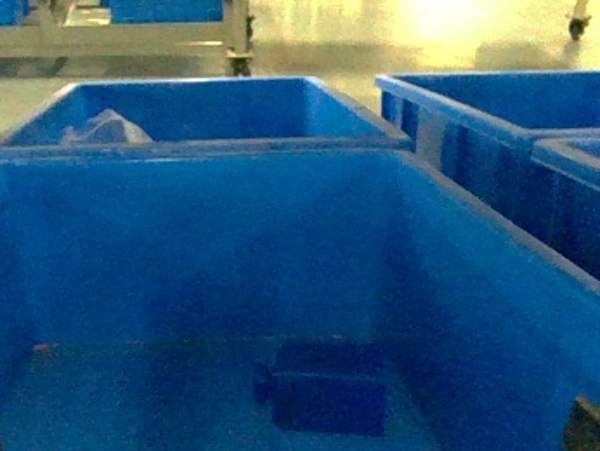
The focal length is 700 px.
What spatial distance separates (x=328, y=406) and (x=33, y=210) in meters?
0.27

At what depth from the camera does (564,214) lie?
0.53 meters

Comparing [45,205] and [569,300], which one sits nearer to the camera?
[569,300]

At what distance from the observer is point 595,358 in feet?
0.90

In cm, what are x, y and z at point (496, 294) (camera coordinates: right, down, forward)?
(9.6, 3.5, 35.9)

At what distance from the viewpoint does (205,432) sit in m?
0.45

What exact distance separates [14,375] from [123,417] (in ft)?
0.32

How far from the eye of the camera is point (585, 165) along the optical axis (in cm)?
49.7

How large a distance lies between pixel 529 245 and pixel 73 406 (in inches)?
12.56

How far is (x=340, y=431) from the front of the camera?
443mm

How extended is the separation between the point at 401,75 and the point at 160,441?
70.3 centimetres

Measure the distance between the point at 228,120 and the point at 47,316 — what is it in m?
0.51

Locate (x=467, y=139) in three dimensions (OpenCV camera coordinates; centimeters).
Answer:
(15.9, -8.2, 71.2)

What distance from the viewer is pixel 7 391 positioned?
0.48m

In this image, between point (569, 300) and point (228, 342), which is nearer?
point (569, 300)

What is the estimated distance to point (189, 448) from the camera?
0.43m

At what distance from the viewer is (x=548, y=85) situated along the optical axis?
1.04m

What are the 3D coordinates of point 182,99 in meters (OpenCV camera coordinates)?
(-0.163, -0.173, 0.973)

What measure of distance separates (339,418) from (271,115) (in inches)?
24.47

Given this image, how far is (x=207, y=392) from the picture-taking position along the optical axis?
49.3 cm
